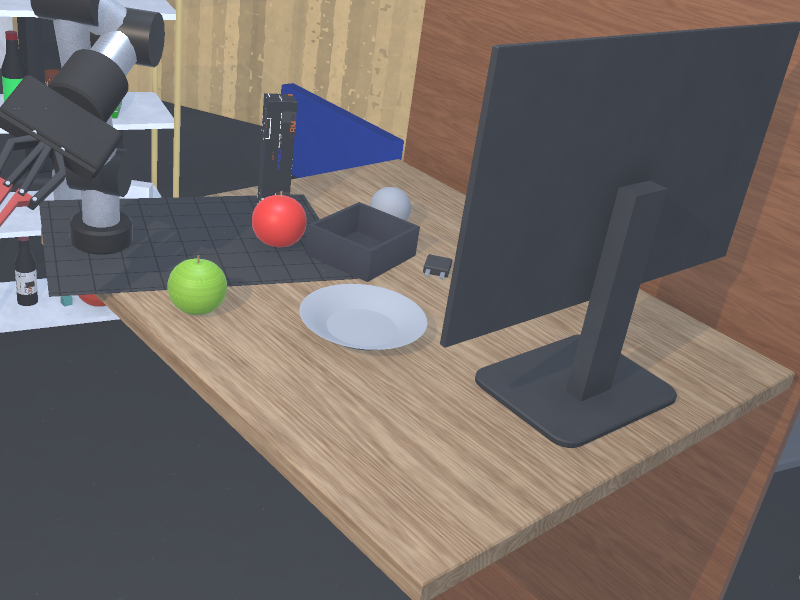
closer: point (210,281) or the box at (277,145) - point (210,281)
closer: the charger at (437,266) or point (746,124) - point (746,124)
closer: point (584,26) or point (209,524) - point (584,26)
